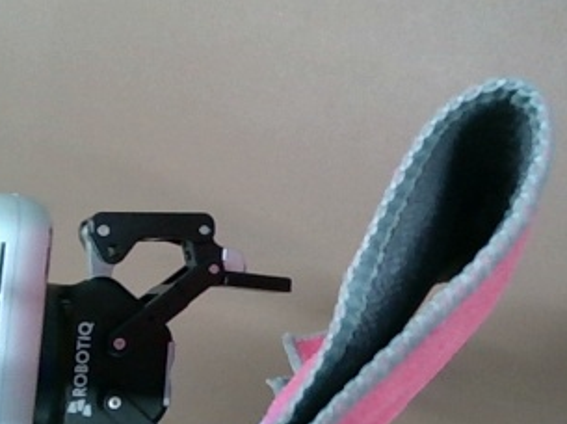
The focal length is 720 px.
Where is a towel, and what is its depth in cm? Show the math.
Pixel: (437, 302)
Edges: (342, 281), (459, 345)
Apparent size = sqrt((459 - 342)**2 + (345 - 281)**2) = 133 px
Real size ~ 3.0 cm
Distance from the camera = focal length * real size / apparent size = 720 * 3.0 / 133 = 16.2 cm
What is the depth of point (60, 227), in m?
0.676
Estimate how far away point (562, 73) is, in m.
0.505
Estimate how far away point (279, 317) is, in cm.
60.7
